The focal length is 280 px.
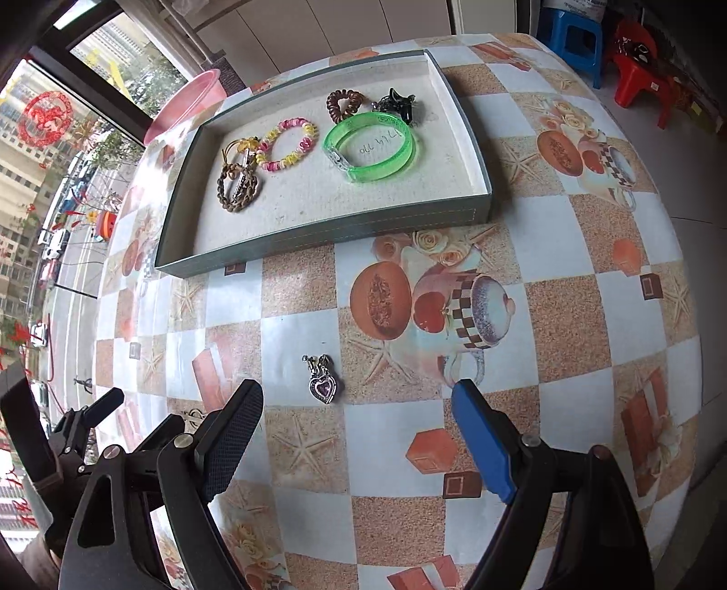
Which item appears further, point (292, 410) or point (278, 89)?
point (278, 89)

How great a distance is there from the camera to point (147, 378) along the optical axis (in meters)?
0.24

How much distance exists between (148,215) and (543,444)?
1.496 ft

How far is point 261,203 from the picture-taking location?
23.1 cm

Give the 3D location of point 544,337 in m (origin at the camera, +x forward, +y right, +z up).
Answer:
(0.149, 0.120, -0.017)

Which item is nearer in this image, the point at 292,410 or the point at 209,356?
the point at 292,410

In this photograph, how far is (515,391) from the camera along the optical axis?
14.8cm

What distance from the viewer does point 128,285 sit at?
27.7 cm

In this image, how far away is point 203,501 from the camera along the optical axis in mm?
53

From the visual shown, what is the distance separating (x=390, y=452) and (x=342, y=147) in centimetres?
24.5

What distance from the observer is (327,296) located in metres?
0.20

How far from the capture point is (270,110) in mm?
265

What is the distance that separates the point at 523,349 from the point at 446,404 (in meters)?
0.06

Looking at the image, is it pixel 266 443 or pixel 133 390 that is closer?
pixel 266 443

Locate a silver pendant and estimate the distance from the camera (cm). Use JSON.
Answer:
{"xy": [324, 381], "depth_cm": 18.0}

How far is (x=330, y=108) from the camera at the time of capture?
0.725 feet

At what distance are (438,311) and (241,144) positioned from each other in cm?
27.4

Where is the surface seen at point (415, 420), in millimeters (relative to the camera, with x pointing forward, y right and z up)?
(163, 37, -69)
